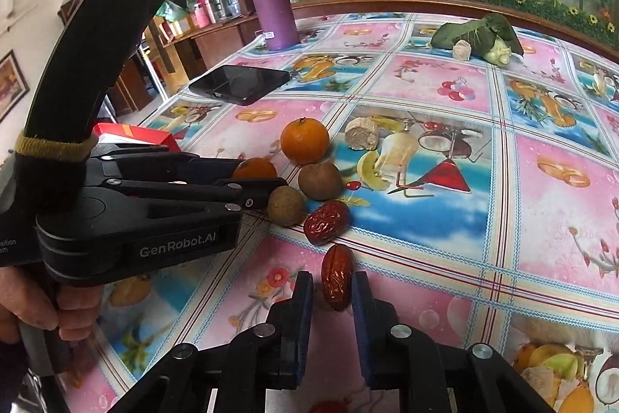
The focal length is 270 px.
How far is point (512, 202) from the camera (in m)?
0.14
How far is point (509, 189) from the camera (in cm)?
14.9
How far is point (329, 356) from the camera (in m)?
0.11
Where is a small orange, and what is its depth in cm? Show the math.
Pixel: (254, 170)
Opposite edges: (235, 169), (275, 167)
Span in pixels = sqrt((275 - 235)^2 + (169 - 167)^2) = 40 px
Real span ≈ 2.7 cm
Distance = focal length * real span / span in pixels = 270 * 2.7 / 40 = 18.2 cm
